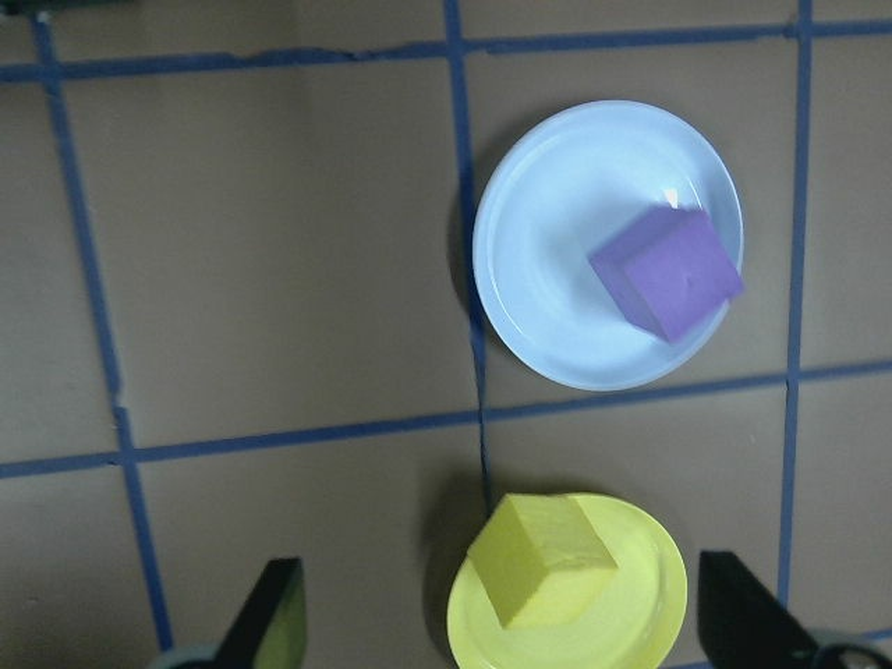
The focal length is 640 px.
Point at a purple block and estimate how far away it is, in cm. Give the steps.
Location: (666, 273)
Edge pixels: (620, 309), (716, 233)
Size in pixels = sqrt((716 - 620)^2 + (309 - 233)^2) = 122 px
Physical size ≈ 7.9 cm
Depth = focal length * physical size / size in pixels = 640 * 7.9 / 122 = 41.4 cm
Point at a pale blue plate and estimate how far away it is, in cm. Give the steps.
Location: (537, 265)
Edge pixels: (607, 102), (607, 388)
Size in pixels = 388 - 102 = 286 px
Physical size ≈ 19.2 cm
Depth = focal length * physical size / size in pixels = 640 * 19.2 / 286 = 43.0 cm
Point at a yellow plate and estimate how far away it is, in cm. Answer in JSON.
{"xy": [644, 611], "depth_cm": 50.7}
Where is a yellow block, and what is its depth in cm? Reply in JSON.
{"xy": [542, 559], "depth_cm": 40.0}
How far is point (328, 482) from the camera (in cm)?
45.4
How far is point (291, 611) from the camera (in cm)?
13.5
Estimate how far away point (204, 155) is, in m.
0.40
